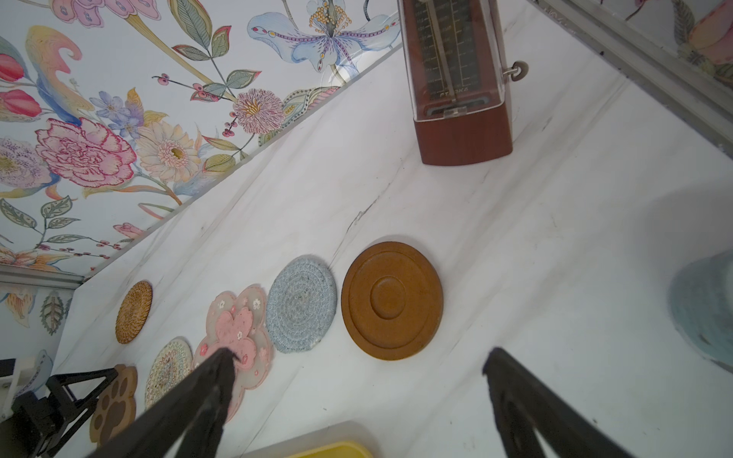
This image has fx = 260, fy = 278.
Would you mind estimating how wide the brown disc at (393, 290) is, in cm? Number only.
Answer:
10.7
Camera distance of the brown metronome, in cm? Number only.
Answer:
19.3
